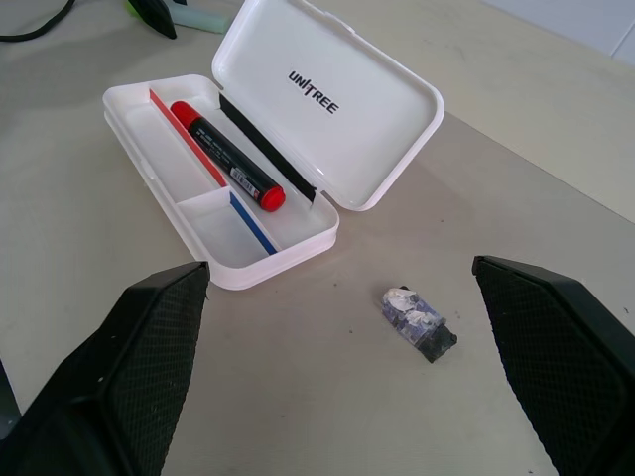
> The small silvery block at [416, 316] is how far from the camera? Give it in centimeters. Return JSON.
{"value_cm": 20.4}
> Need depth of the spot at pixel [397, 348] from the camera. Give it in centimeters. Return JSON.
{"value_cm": 20.5}
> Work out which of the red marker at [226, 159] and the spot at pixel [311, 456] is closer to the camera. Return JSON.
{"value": "spot at pixel [311, 456]"}
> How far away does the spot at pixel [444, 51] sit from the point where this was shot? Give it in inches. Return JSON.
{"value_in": 17.9}
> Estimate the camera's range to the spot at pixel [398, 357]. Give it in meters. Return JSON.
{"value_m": 0.201}
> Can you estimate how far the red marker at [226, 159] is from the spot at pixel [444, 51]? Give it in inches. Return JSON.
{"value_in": 13.0}
